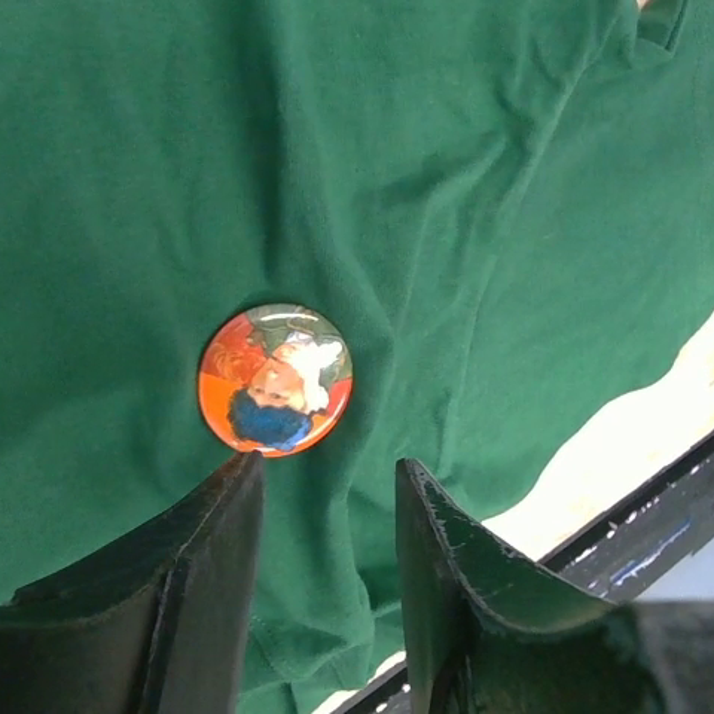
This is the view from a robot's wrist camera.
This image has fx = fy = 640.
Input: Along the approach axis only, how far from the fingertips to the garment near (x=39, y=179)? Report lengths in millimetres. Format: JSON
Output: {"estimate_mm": 31}
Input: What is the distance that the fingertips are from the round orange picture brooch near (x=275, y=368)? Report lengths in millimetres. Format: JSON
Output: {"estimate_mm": 39}
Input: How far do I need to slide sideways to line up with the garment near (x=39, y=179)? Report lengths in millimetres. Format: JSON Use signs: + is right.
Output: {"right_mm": -57}
